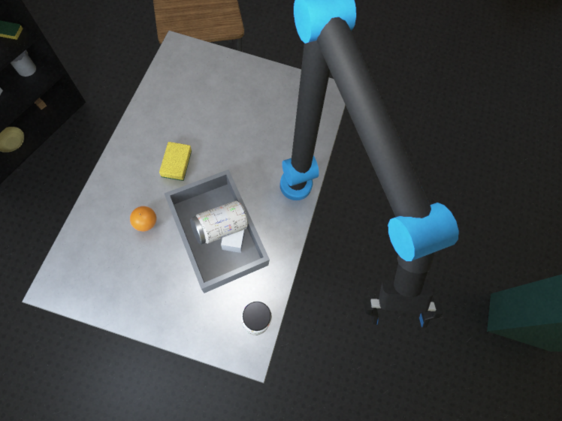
What's the camera depth reading for the jar seen at (219,222)? Answer in centimeters. Format: JSON Answer: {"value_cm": 106}
Estimate the camera's range to the block seen at (233,242). Answer in centimeters. Format: JSON Answer: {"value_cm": 113}
Find the distance between the sponge seen at (175,160) and the camera. Answer in centimeters. Format: JSON Answer: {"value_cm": 123}
What's the spatial distance between the jar seen at (219,222) and the spot at (207,287)? Answer in centimeters. Format: JSON Answer: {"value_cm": 18}
Camera-wise, the spot at (207,287) or the spot at (170,142), which is closer? Format: JSON Answer: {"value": "spot at (207,287)"}
Compute the depth of the spot at (507,392) in camera coordinates. Answer in centimeters. Format: JSON Answer: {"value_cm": 198}
From this vantage point, how far off is the spot at (25,332)? Answer in centimeters. Format: JSON Answer: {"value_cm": 190}
